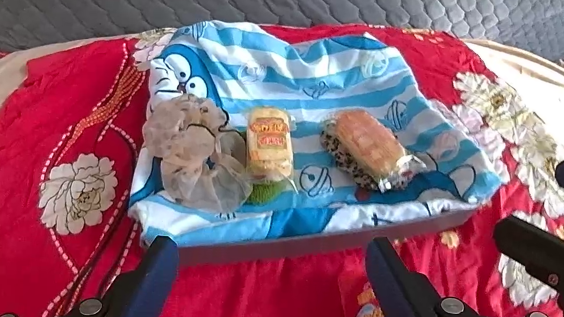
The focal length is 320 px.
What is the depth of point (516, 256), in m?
0.102
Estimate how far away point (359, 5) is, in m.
0.591
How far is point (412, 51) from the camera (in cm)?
47.7
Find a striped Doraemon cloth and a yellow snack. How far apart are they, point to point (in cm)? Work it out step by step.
Striped Doraemon cloth: pixel (240, 66), depth ≈ 35.3 cm
Yellow snack: pixel (269, 132), depth ≈ 28.6 cm
Difference in the image plane ≈ 8.7 cm
Depth difference = 35.3 - 28.6 = 6.7 cm
Total distance = √(difference in the image plane² + depth difference²) = √(8.7² + 6.7²) = 11.0 cm
